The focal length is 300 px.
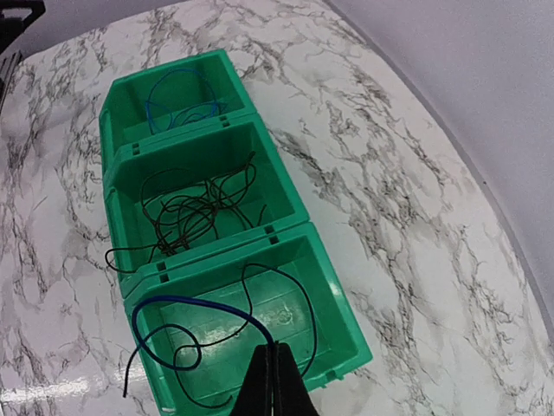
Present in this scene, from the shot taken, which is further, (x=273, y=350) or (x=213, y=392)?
(x=213, y=392)

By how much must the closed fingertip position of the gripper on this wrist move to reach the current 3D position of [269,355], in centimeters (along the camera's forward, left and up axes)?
(-0.9, 0.1, 0.6)

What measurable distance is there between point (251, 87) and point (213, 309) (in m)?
0.30

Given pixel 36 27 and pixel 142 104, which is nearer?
pixel 142 104

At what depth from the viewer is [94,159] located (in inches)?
13.52

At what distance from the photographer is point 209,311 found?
0.897ft

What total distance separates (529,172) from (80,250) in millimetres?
575

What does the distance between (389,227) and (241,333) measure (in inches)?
7.88

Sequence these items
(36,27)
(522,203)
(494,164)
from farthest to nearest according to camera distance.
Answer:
(36,27) → (494,164) → (522,203)

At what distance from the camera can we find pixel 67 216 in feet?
1.01

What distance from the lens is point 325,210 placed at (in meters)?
0.33

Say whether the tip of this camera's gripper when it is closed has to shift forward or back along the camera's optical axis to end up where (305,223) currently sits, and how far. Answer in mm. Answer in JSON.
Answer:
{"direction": "forward", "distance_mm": 143}

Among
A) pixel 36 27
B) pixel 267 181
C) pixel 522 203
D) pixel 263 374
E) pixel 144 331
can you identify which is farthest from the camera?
pixel 36 27

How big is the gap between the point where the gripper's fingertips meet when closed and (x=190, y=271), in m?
0.14

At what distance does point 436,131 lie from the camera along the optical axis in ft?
1.31

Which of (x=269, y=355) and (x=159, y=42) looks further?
(x=159, y=42)

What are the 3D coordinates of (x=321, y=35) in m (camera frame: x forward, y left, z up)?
(0.485, -0.095, 0.314)

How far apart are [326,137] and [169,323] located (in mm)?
289

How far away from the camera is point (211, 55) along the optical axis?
321 mm

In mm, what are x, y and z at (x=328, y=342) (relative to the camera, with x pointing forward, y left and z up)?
(266, -57, -133)

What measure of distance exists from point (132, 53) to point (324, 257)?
1.552 feet

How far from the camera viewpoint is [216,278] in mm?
247

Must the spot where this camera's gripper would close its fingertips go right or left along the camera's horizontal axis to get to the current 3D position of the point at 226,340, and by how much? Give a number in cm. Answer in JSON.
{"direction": "left", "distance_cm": 4.3}

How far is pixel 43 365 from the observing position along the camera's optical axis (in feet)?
0.76

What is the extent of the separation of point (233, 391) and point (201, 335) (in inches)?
2.44

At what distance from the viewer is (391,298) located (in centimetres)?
29.1

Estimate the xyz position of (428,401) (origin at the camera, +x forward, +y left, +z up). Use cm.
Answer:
(24.1, -17.0, -21.0)
